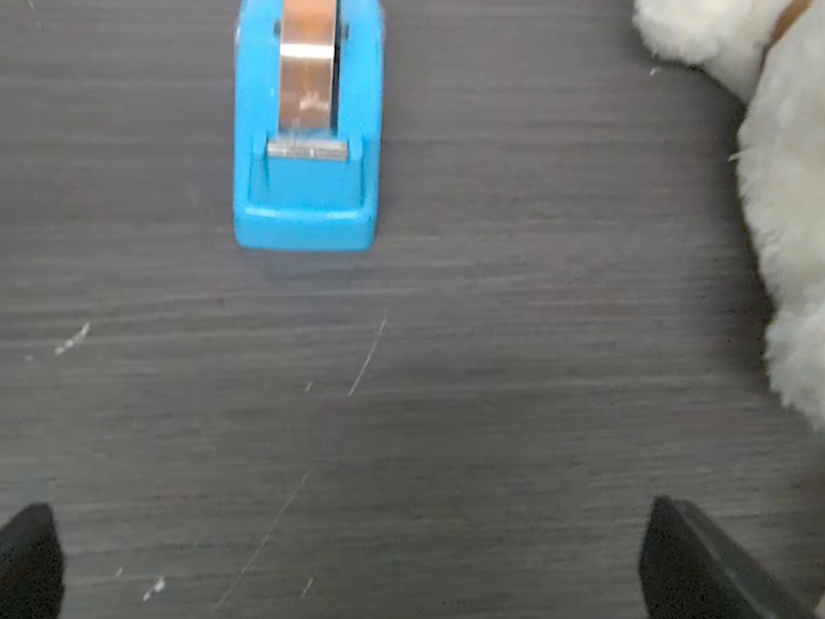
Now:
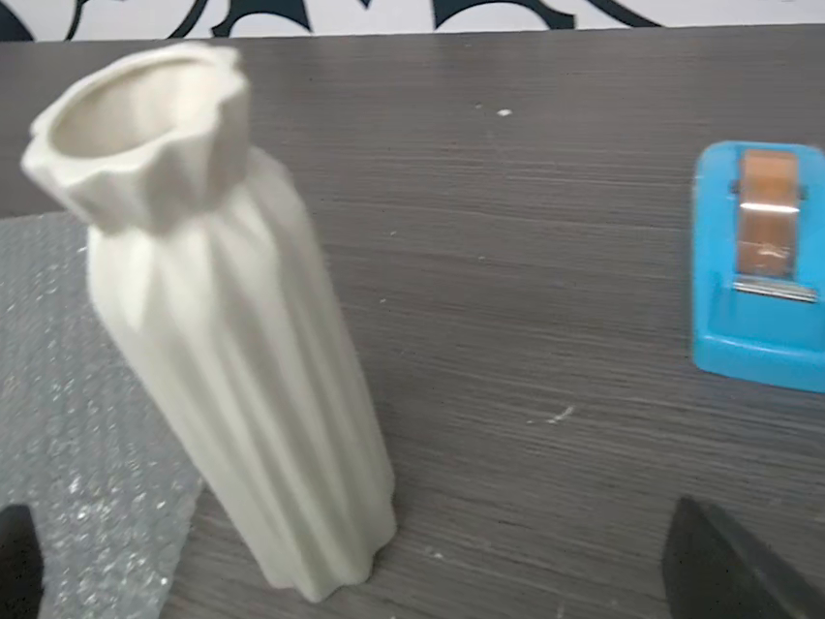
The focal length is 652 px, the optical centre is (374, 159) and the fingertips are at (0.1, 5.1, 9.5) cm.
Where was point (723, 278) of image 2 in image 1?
[259, 140]
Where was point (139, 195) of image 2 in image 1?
out of view
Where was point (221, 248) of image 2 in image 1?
out of view
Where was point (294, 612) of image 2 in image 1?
out of view
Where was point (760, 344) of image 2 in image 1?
[297, 210]
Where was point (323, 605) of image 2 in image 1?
out of view
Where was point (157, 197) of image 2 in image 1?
out of view
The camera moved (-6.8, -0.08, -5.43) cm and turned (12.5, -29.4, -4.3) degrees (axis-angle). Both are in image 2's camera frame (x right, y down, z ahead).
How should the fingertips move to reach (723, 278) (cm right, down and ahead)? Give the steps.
Same point in image 1: (259, 140)
Lens distortion: small
Without the rotation = (259, 140) rotated by (-12.5, 29.4, 4.3) degrees = (602, 294)
Shift in x = 602 − 723 = -121 px
Pixels from centre = 602 − 374 = 228 px
Depth = (focal length × move right − pixels from centre × move ahead) / shift = (652 × (-6.8) − 228 × (-5.43)) / (-121) = (-4433.6 − (-1238.04)) / (-121) = -3195.56 / (-121) = 26.4 cm
Right of the camera ≈ 14.2 cm
Down from the camera ≈ 4.5 cm
Offset = (right, down, depth) − fingertips = (14.2, 4.5, 26.4) − (0.1, 5.1, 9.5) = (14.1, -0.6, 16.9) cm
Between the fingers? no
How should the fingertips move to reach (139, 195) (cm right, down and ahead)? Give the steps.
Same point in image 1: out of view, so can't triangulate
Depth ≈ 14.4 cm
Right of the camera = (x − centre x) × depth / focal length = (139 − 374) × 14.4 / 652 = -5.2 cm
Down from the camera = (y − centre y) × depth / focal length = (195 − 159) × 14.4 / 652 = 0.8 cm
Offset = (right, down, depth) − fingertips = (-5.2, 0.8, 14.4) − (0.1, 5.1, 9.5) = (-5.3, -4.3, 4.9) cm
Between the fingers? no
